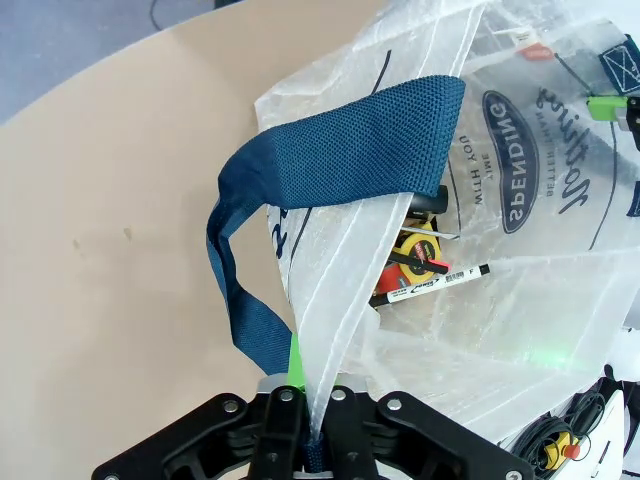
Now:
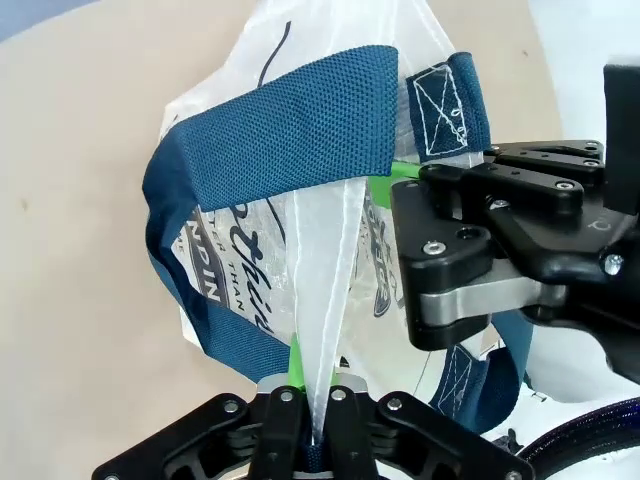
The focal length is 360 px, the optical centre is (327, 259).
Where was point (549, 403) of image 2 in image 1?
[633, 332]
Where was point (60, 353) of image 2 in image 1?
[187, 374]
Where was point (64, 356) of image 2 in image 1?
[192, 376]
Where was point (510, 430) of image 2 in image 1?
[606, 366]
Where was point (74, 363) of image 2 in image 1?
[204, 381]
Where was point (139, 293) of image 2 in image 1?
[268, 291]
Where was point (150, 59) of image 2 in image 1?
[232, 70]
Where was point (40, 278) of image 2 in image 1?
[156, 298]
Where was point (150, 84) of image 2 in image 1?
[239, 92]
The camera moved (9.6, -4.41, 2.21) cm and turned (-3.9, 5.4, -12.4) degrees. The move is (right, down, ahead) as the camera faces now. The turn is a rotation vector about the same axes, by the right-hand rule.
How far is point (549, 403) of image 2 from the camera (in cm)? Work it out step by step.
In image 1: (633, 332)
Lens distortion: too large to triangulate
Depth by eye ≈ 56.4 cm
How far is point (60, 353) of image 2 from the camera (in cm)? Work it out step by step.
In image 1: (187, 374)
Lens distortion: too large to triangulate
Depth by eye ≈ 30.9 cm
